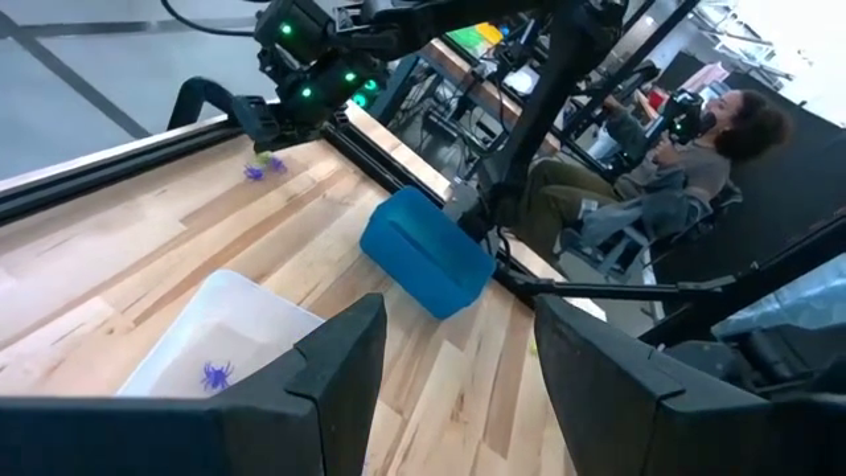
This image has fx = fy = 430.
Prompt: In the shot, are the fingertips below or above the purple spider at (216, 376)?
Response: above

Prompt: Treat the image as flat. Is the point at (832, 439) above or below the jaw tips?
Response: below

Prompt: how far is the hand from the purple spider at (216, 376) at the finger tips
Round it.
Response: 35 cm

